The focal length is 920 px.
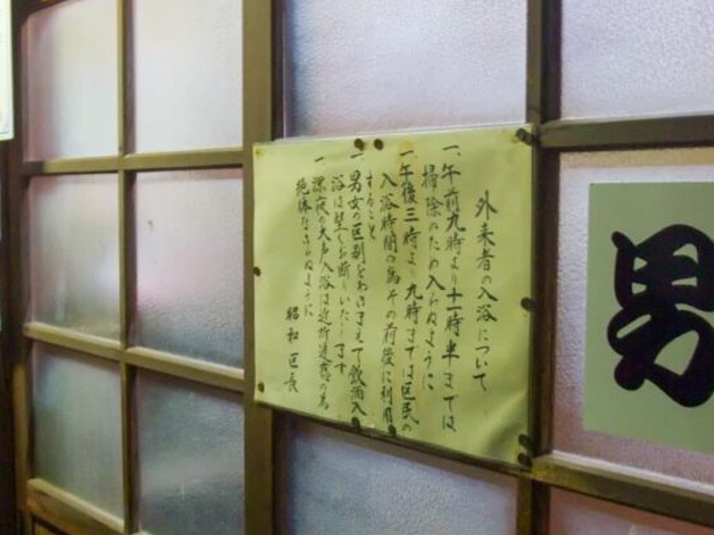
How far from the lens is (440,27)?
186 cm

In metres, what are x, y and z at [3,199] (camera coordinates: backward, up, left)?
(-3.22, 0.25, 1.27)

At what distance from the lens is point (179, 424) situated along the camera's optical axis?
8.62 feet

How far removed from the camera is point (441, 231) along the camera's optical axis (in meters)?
1.79

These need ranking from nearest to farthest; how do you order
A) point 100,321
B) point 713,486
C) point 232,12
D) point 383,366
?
point 713,486, point 383,366, point 232,12, point 100,321

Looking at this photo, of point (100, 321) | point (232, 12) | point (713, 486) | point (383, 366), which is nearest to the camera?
point (713, 486)

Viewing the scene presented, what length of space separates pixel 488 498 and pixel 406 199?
1.99 feet

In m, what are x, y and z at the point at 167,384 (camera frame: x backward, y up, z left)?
(-2.65, -0.34, 0.56)

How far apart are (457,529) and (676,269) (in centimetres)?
72

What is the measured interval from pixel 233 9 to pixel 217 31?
0.26ft

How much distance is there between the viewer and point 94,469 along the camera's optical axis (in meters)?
3.01

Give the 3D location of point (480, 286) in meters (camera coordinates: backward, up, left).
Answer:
(-1.73, -0.04, -0.23)

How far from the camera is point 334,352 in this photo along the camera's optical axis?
6.58ft

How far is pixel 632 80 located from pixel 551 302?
40cm

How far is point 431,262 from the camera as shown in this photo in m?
1.81

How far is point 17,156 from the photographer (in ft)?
10.6

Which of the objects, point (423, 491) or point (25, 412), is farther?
point (25, 412)

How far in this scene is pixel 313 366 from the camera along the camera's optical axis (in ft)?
6.74

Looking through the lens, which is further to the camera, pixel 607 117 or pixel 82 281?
pixel 82 281

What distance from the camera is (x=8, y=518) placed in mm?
3365

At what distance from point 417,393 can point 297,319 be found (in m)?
0.37

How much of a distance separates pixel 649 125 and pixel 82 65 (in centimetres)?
201

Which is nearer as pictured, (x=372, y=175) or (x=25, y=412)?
(x=372, y=175)
